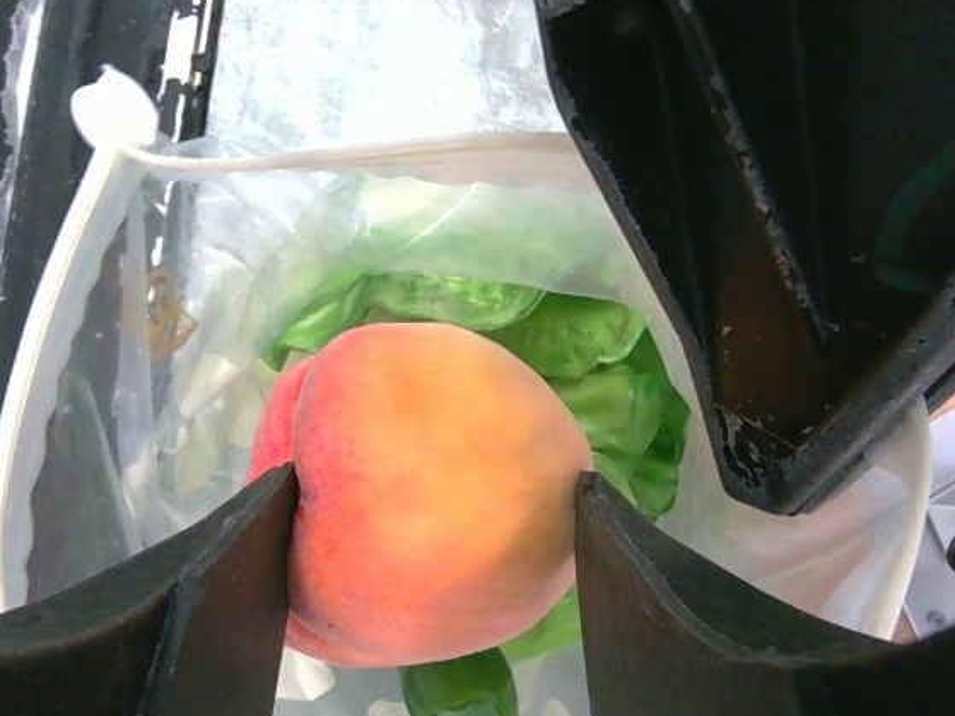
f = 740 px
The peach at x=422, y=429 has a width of 58 millimetres.
